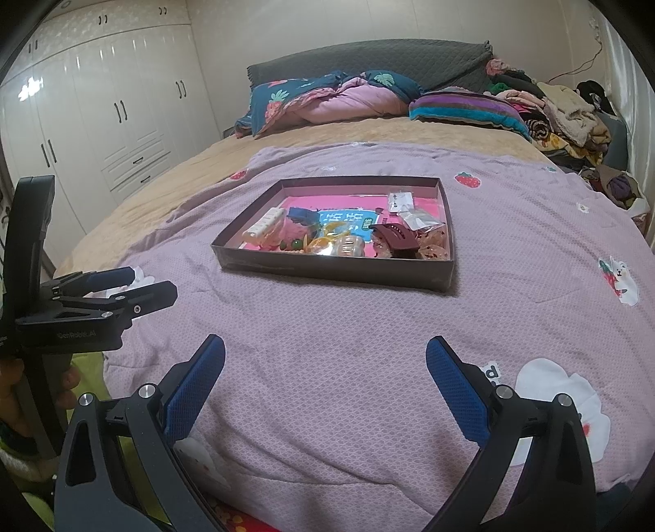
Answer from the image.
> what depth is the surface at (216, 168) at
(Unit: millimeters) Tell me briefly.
The camera sees the surface at (216, 168) at a depth of 902 mm.
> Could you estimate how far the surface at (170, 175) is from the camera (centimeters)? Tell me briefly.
From the lens, the surface at (170, 175) is about 110 cm away.
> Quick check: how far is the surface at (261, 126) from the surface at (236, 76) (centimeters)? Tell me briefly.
The Euclidean distance from the surface at (261, 126) to the surface at (236, 76) measures 152 cm.
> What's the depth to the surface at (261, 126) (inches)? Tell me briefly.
Seen from the camera, the surface at (261, 126) lies at a depth of 50 in.
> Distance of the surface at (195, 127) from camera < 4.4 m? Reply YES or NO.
YES
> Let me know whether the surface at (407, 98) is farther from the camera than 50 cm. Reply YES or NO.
YES
